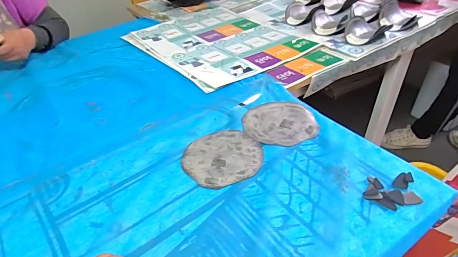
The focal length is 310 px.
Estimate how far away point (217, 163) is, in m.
0.57
